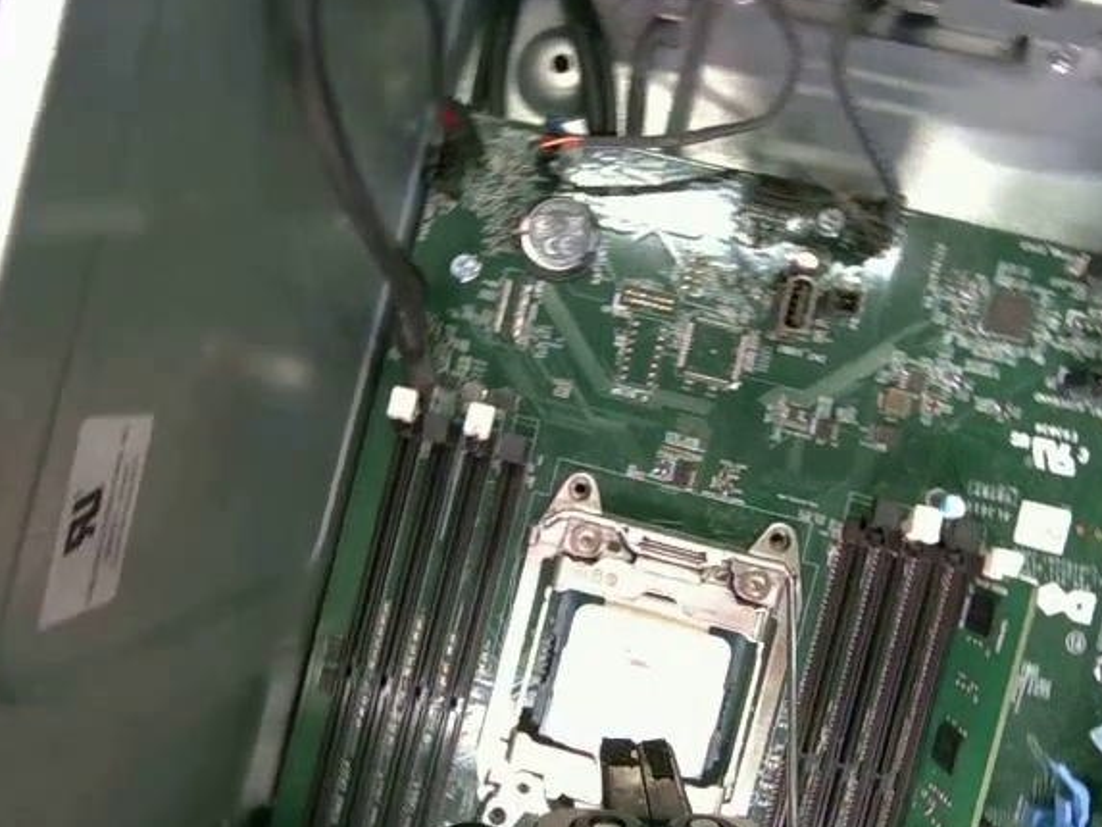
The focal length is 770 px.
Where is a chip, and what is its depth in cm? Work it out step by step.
Pixel: (1010, 312)
Opposite edges: (987, 308), (1031, 319)
Span in the image = sqrt((1031 - 987)^2 + (319 - 308)^2) = 45 px
Actual span: about 1.2 cm
Depth = focal length * actual span / span in the image = 770 * 1.2 / 45 = 20.5 cm
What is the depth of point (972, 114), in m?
0.217
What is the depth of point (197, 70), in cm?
10.4
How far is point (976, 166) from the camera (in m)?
0.216
